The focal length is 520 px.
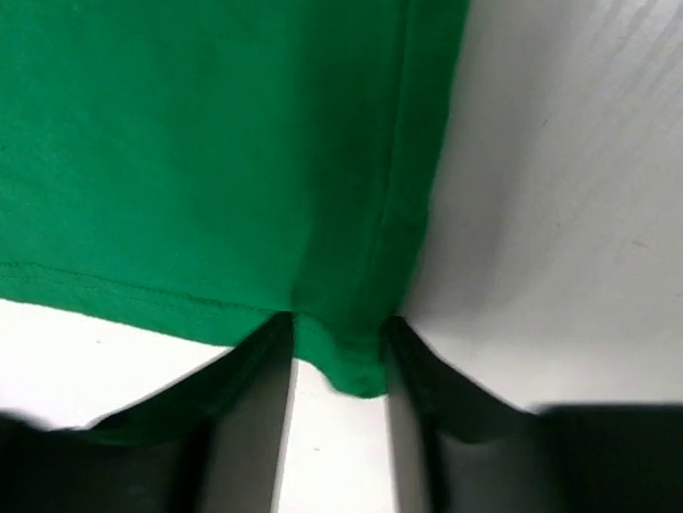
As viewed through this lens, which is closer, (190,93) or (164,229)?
(190,93)

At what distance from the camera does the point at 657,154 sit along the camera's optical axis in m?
0.094

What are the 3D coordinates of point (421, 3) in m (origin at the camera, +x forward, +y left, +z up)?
(0.086, -0.013, 0.042)

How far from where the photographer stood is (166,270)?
6.23 inches

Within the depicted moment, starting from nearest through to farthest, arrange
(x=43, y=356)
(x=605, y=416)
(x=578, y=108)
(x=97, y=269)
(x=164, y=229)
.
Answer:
(x=605, y=416)
(x=578, y=108)
(x=164, y=229)
(x=97, y=269)
(x=43, y=356)

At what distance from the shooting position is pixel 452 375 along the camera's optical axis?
95 mm

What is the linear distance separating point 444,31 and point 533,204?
41mm

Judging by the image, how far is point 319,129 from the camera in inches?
4.30

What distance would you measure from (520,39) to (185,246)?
10.2 centimetres

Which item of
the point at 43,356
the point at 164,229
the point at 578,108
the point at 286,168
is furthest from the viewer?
the point at 43,356

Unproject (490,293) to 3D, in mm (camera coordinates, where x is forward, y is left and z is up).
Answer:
(130, -38, -9)

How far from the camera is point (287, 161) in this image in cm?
11.7

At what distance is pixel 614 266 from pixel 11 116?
14.9cm

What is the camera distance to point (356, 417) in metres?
0.195

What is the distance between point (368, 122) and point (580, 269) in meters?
0.059

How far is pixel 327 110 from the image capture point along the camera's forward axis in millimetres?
106

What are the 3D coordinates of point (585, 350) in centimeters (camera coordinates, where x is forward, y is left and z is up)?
(13.5, -6.5, -2.5)

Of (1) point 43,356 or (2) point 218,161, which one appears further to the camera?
(1) point 43,356

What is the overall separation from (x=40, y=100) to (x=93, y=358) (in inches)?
5.12

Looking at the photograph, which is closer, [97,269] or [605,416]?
[605,416]

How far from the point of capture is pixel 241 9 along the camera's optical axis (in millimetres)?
96

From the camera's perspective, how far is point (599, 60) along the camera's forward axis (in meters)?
0.086

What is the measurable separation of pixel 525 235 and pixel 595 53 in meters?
0.042
